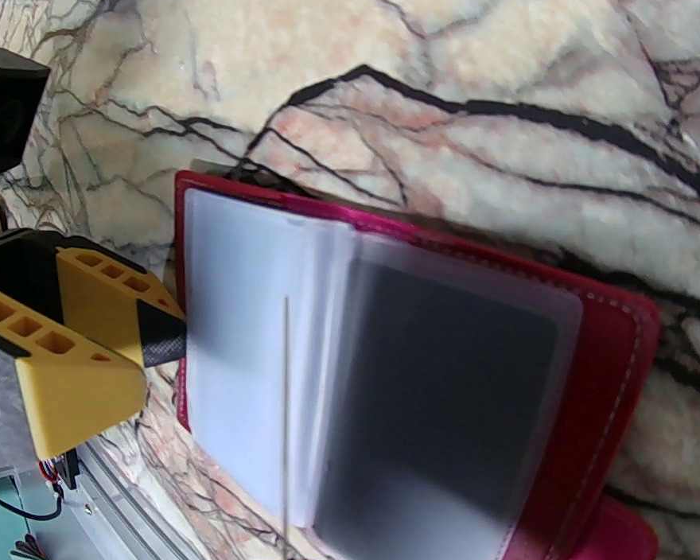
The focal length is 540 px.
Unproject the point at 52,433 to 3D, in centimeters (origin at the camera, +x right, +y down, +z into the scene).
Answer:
(-8.5, 4.6, 13.3)

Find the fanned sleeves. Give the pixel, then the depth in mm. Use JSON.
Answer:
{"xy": [250, 344], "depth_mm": 155}

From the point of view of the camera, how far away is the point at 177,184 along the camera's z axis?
174mm

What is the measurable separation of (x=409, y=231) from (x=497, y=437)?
1.92 inches

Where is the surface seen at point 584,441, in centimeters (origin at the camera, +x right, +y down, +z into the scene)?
(4.5, 3.0, 9.0)

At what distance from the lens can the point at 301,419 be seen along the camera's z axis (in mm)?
144

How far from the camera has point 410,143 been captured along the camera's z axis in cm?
11.9

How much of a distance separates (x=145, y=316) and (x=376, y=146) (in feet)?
0.37

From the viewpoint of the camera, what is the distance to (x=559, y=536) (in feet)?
0.31

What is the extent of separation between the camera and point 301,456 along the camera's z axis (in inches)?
5.75

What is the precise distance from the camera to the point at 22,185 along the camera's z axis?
0.38 m

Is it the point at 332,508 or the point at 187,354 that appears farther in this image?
the point at 187,354

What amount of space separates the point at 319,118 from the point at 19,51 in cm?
39.0

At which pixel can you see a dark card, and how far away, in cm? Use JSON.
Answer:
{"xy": [441, 408], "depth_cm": 11.3}

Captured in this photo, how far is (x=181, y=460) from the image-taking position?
8.74 inches

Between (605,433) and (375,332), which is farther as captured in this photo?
(375,332)

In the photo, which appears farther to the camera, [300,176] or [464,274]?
[300,176]

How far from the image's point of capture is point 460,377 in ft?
0.36

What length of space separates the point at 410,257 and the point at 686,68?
0.07 metres
